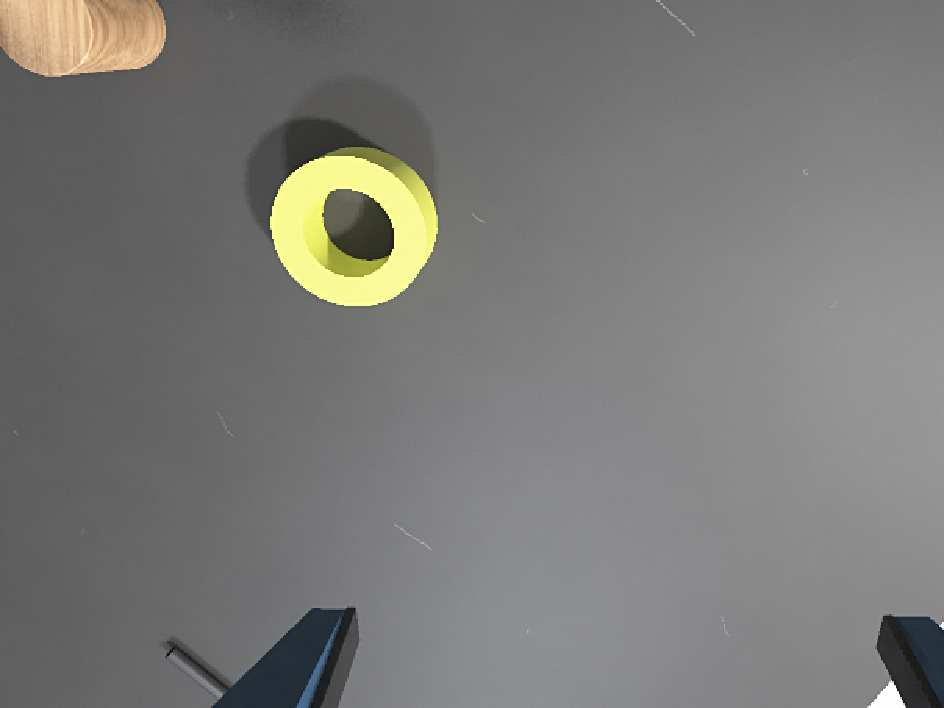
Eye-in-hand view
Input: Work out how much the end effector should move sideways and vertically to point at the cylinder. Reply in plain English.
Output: 15.0cm left and 8.8cm up, roughly.
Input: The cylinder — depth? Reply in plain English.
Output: Around 20.4cm.
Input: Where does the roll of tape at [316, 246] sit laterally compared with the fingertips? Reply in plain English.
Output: 9.8cm left, roughly.
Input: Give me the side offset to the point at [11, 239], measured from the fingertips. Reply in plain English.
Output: Approximately 22.0cm left.
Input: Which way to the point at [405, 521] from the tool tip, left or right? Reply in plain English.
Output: Pretty sure it's left.
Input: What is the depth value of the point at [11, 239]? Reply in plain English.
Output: Maybe 26.9cm.
